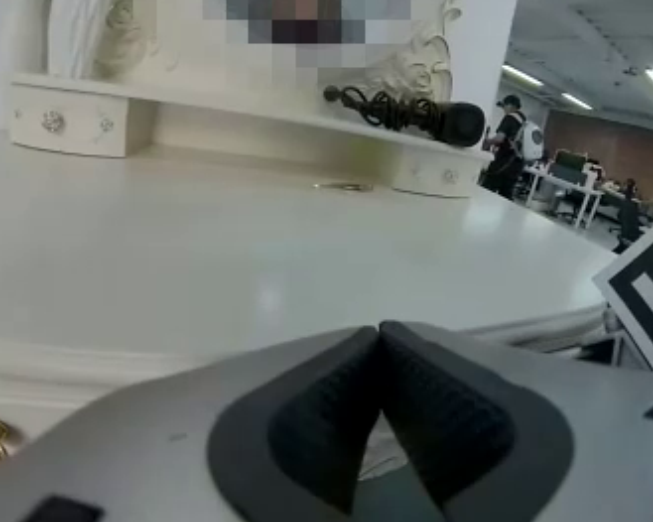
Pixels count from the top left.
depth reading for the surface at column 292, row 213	31 cm.
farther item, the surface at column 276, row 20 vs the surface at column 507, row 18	The surface at column 507, row 18.
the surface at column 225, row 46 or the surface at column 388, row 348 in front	The surface at column 388, row 348.
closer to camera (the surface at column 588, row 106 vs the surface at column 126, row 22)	The surface at column 126, row 22.
